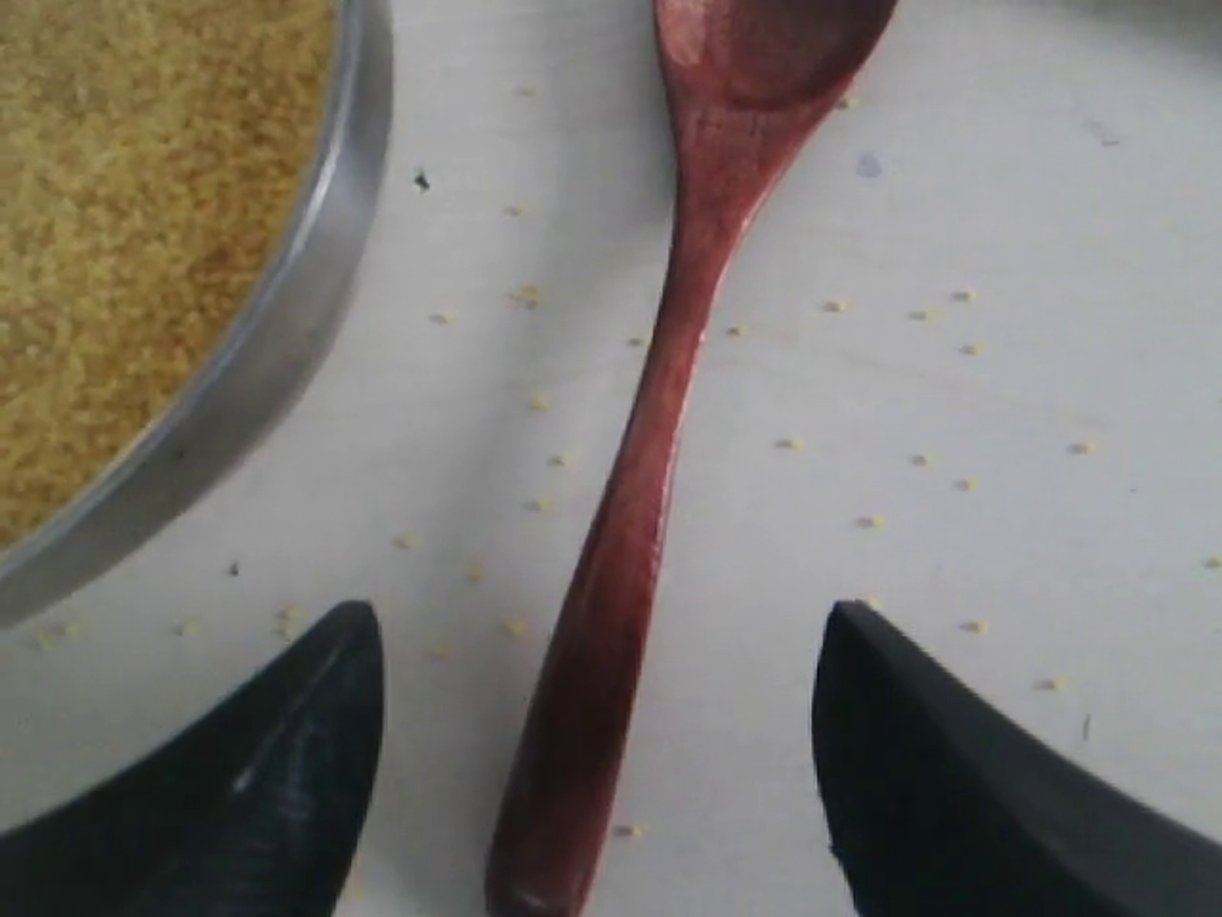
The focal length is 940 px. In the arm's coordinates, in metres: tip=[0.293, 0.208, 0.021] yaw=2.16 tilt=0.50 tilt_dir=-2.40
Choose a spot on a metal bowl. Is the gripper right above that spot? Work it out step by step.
Metal bowl: pixel (277, 342)
Spot straight below the gripper: (613, 648)
Error right in the picture ≈ -0.032 m
Error up in the picture ≈ 0.036 m
Picture right, in the arm's axes = (cos(yaw), sin(yaw)) = (cos(2.16), sin(2.16)) = (-0.556, 0.831)
Picture up, in the arm's axes = (-sin(yaw), cos(yaw)) = (-0.831, -0.556)
Move = error right × picture right + error up × picture up = -0.032 × (-0.556, 0.831) + 0.036 × (-0.831, -0.556) = (-0.012, -0.047) m
Target = tip + move = (0.293, 0.208) + (-0.012, -0.047) = (0.281, 0.161) m
Distance to move = √((-0.012)² + (-0.047)²) = 0.049 m
Lined up (within 0.02 m)? 0.049 ≥ 0.02, so no
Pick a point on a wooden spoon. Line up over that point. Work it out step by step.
Wooden spoon: pixel (757, 71)
Spot straight below the gripper: (613, 648)
Error right in the picture ≈ 0.023 m
Error up in the picture ≈ 0.095 m
Picture right, in the arm's axes = (cos(yaw), sin(yaw)) = (cos(2.16), sin(2.16)) = (-0.556, 0.831)
Picture up, in the arm's axes = (-sin(yaw), cos(yaw)) = (-0.831, -0.556)
Move = error right × picture right + error up × picture up = 0.023 × (-0.556, 0.831) + 0.095 × (-0.831, -0.556) = (-0.092, -0.034) m
Target = tip + move = (0.293, 0.208) + (-0.092, -0.034) = (0.201, 0.174) m
Distance to move = √((-0.092)² + (-0.034)²) = 0.098 m
Lined up to begin with (within 0.02 m)? 0.098 ≥ 0.02, so no
